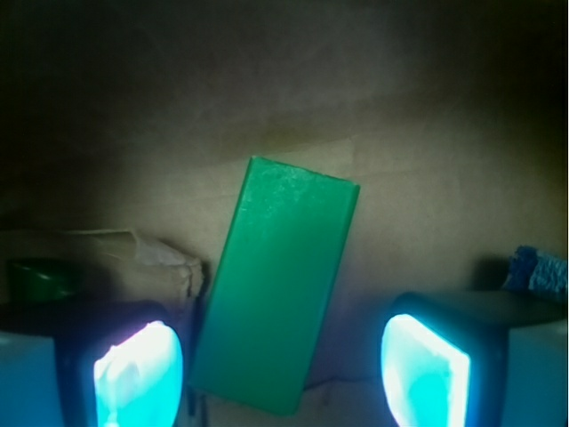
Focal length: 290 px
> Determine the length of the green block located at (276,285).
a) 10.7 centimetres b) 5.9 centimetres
b
